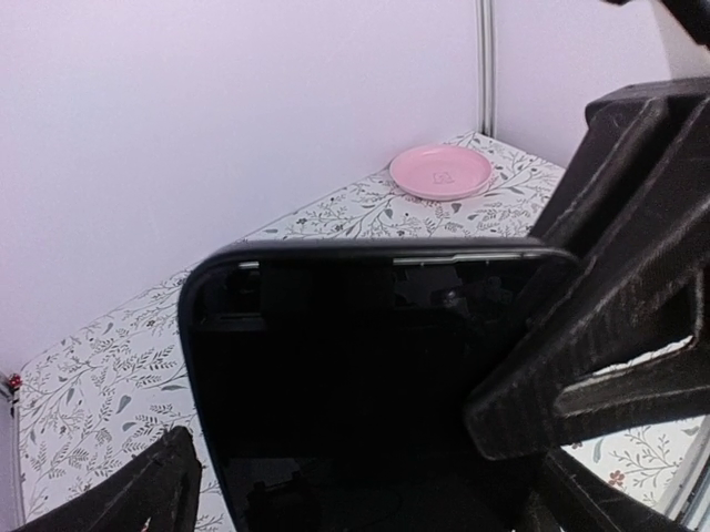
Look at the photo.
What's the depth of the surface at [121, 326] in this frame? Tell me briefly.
That's 0.535 m.

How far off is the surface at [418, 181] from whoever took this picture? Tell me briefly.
That's 0.702 m.

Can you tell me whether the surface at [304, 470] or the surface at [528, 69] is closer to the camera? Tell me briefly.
Going with the surface at [304, 470].

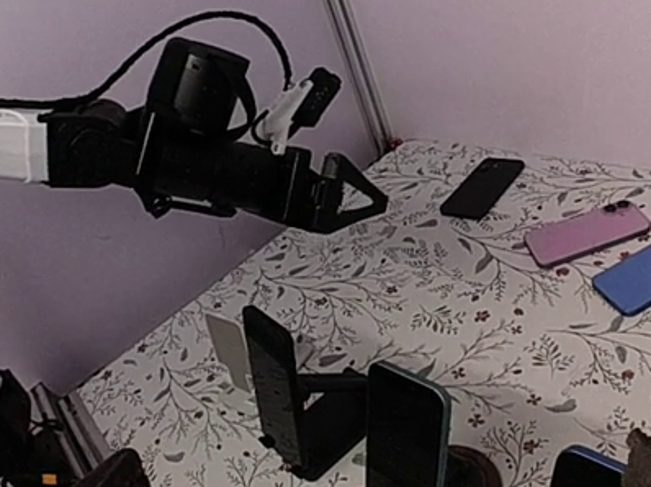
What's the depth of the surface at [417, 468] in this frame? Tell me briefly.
That's 0.358 m.

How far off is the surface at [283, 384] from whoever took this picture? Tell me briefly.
That's 0.436 m.

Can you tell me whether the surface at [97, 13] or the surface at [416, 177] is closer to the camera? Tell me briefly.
Going with the surface at [97, 13].

